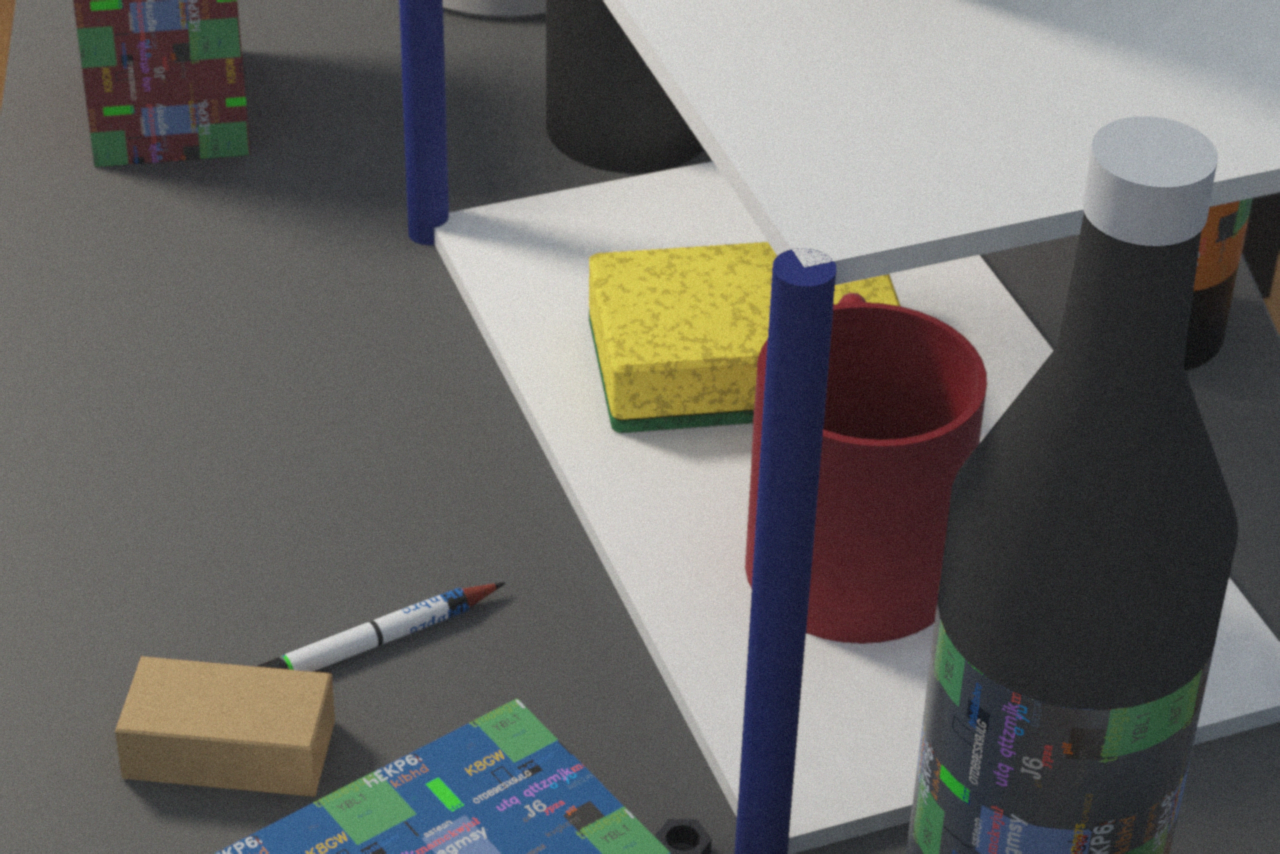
The distance between the lens and point (298, 28) is fifty inches.
The mug at (883, 480) appears at a camera distance of thirty-five inches.
Measured point to point, the box at (226, 726) and the mug at (883, 480) are nine inches apart.
The box at (226, 726) and point (586, 287) differ in depth, and the closer of them is the box at (226, 726).
The z-distance from the camera to the pen at (382, 630) is thirty-seven inches.
The distance between the lens and point (317, 717) is thirty-five inches.
The depth of the bottle at (1086, 548) is twenty-eight inches.
From the camera's viewpoint, the closer of point (770, 638) and point (475, 428) is point (770, 638).
